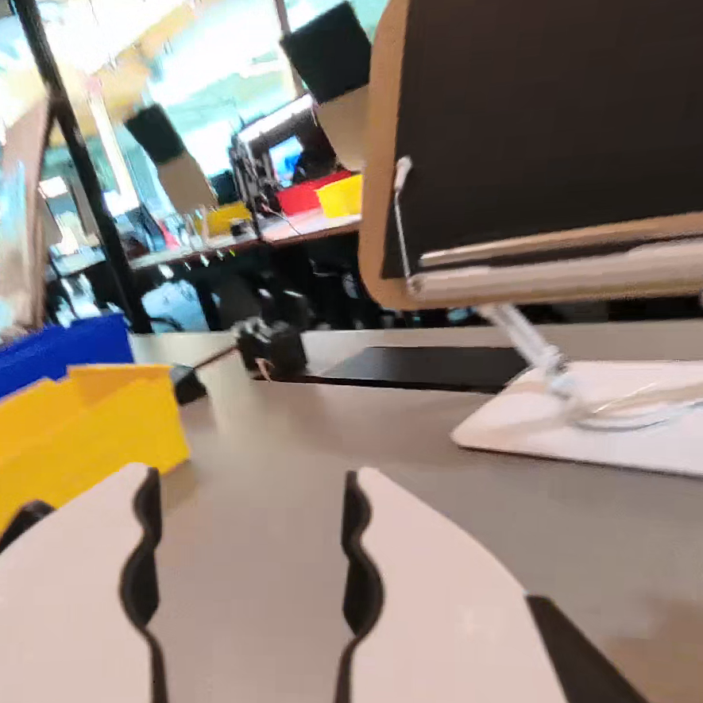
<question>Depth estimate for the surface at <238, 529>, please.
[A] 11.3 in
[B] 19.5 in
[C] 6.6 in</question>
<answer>B</answer>
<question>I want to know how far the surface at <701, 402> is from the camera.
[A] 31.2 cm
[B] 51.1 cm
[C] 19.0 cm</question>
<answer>B</answer>
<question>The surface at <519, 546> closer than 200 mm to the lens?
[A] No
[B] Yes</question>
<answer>A</answer>
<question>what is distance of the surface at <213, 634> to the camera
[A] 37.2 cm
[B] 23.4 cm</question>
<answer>A</answer>
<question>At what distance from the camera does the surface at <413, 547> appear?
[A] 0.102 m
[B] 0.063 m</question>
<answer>A</answer>
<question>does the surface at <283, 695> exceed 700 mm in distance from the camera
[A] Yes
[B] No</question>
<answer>B</answer>
